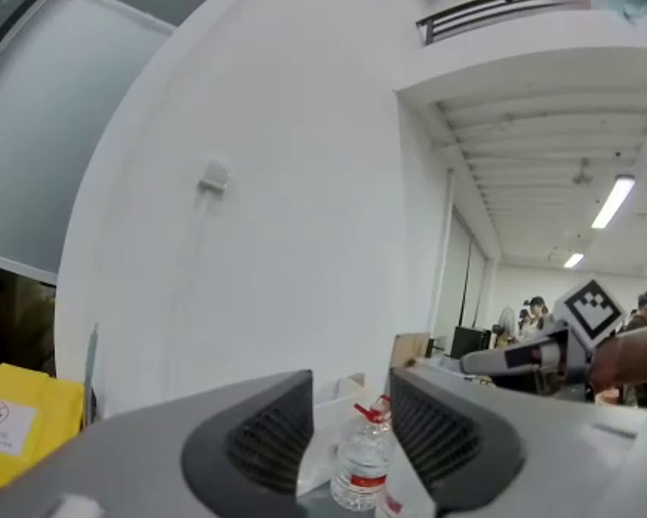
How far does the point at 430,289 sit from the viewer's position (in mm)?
1889

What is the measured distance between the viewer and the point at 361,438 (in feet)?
2.456

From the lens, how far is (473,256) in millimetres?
3604

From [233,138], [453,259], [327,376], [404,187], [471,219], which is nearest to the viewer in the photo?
[233,138]

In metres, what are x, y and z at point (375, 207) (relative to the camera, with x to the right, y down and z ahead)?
(0.291, -0.294, 1.233)

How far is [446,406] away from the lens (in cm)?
6.6

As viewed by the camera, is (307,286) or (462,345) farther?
(462,345)

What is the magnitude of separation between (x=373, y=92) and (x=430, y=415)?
5.074 feet

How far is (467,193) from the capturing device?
246.5cm

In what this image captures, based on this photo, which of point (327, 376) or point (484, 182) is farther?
point (484, 182)

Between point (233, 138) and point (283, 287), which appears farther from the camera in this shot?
point (283, 287)

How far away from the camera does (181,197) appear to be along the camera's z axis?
625mm

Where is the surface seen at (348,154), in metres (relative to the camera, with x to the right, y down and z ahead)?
(0.117, -0.526, 1.061)

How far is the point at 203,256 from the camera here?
685 mm

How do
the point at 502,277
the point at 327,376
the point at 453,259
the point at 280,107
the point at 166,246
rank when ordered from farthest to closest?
1. the point at 502,277
2. the point at 453,259
3. the point at 327,376
4. the point at 280,107
5. the point at 166,246

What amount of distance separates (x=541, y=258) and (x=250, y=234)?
19.566 feet

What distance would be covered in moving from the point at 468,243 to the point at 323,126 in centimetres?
346.3

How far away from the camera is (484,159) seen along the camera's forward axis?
1938mm

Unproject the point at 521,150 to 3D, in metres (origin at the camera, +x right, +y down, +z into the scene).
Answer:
(1.897, -1.103, 1.562)

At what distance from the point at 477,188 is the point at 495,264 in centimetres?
308.4

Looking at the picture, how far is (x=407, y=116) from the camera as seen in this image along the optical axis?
1.428 meters

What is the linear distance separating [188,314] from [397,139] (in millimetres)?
1502
